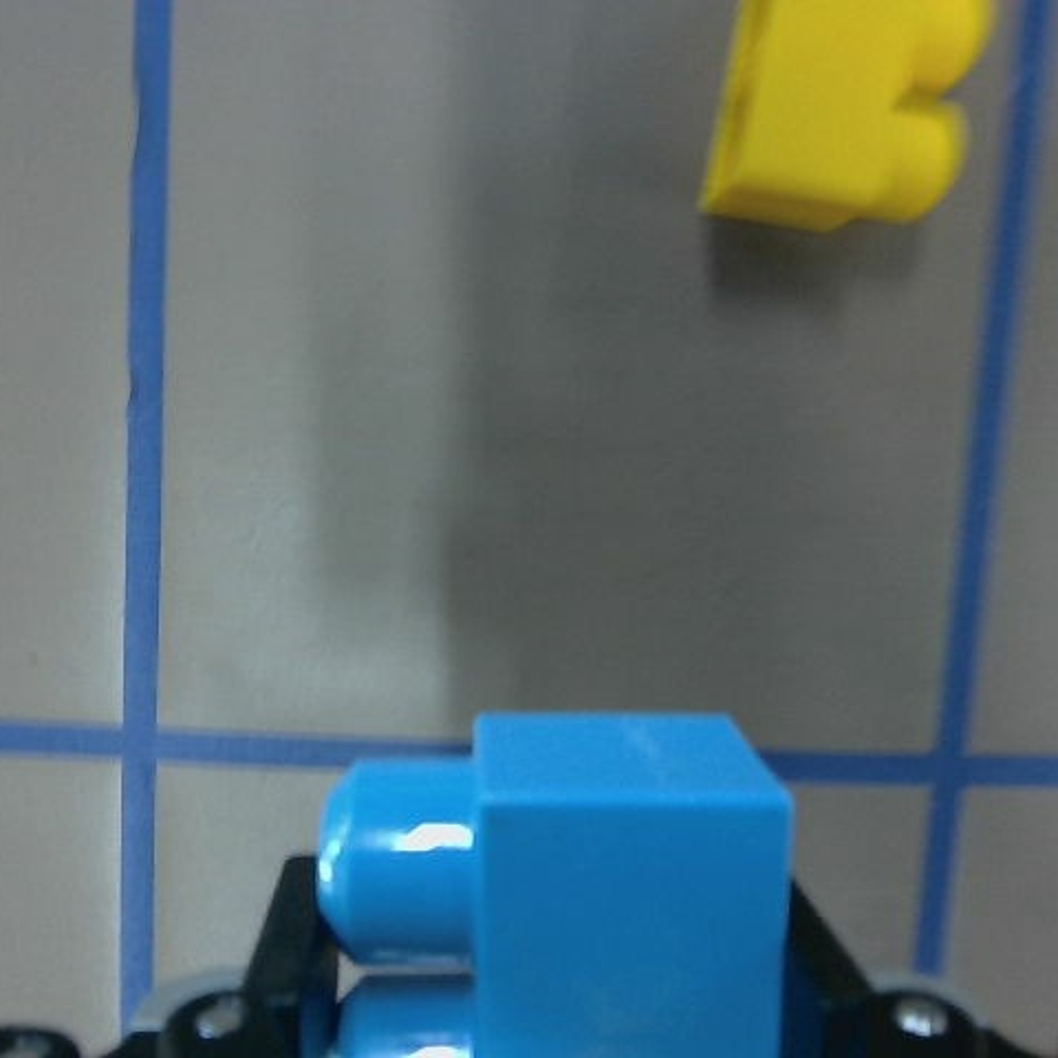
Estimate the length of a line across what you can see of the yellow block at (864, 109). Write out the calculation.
Physical size ≈ 6.1 cm
Endpoints: (726, 81), (963, 129)
Size in the image = √((963 - 726)² + (129 - 81)²) = 242 px
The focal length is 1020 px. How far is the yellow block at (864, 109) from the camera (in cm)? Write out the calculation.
Depth = focal length · physical size / size in the image = 1020 · 6.1 / 242 = 25.7 cm
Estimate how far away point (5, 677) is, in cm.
29.3
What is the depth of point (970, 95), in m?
0.280
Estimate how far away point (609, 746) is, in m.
0.136
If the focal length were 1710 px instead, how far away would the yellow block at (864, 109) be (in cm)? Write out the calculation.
Depth = focal length · physical size / size in the image = 1710 · 6.1 / 242 = 43.1 cm
